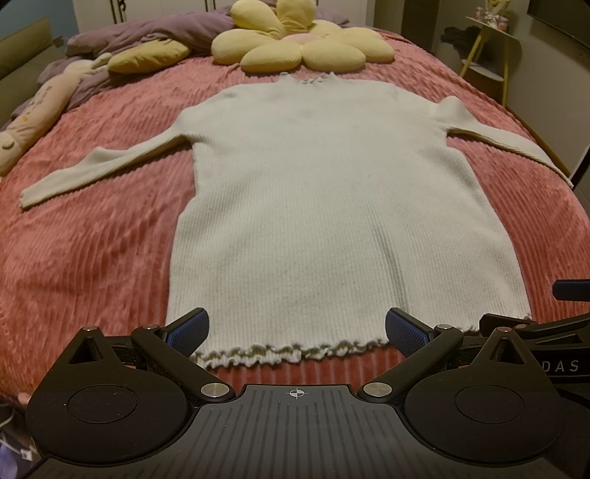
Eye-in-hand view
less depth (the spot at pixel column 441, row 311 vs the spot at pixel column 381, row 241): the spot at pixel column 441, row 311
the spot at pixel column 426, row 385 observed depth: 58 millimeters
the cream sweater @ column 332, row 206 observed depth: 300 millimeters
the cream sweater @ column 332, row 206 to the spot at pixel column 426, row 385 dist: 254 millimeters
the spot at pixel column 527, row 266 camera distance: 254 millimeters
